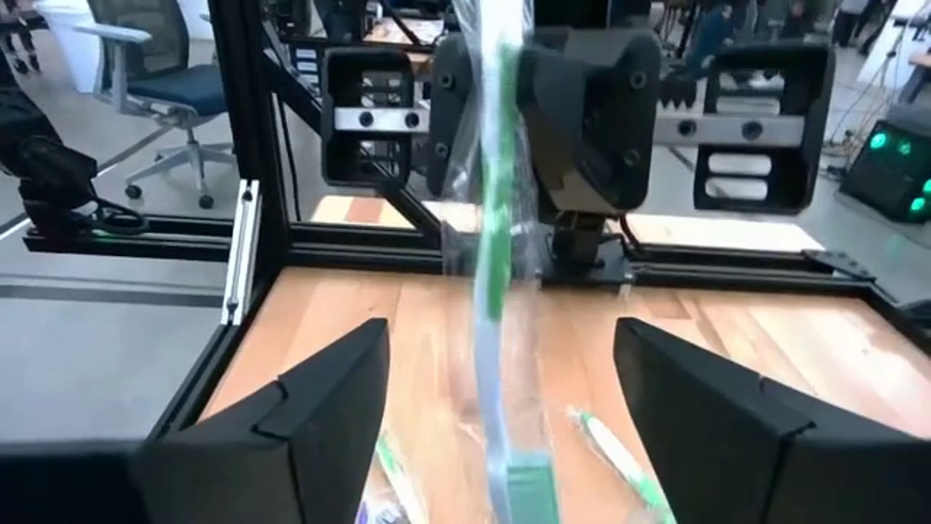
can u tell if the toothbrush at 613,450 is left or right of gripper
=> right
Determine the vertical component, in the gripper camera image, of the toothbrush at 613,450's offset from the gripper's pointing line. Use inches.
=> down 8.5 inches
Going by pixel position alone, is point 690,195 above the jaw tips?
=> yes
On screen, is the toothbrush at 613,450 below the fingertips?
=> yes
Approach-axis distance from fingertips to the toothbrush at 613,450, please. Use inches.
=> 7.8 inches
